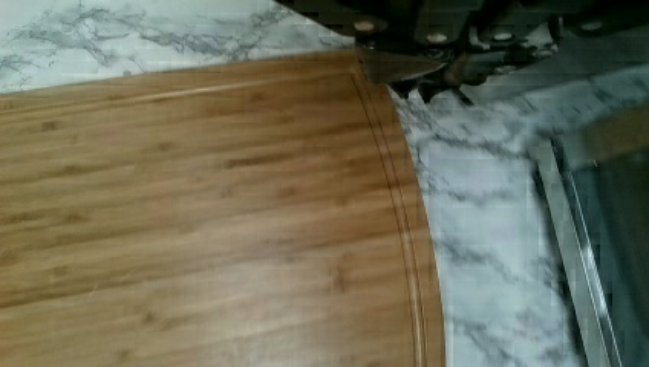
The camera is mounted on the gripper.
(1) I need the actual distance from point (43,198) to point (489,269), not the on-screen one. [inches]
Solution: 14.0 inches.
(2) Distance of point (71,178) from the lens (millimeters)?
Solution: 360 millimeters.
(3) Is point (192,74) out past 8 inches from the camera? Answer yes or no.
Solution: Yes.
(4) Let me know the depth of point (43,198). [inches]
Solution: 14.0 inches.
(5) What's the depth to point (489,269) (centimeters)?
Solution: 39.8 centimeters.
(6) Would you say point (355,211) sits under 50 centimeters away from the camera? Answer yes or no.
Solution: Yes.
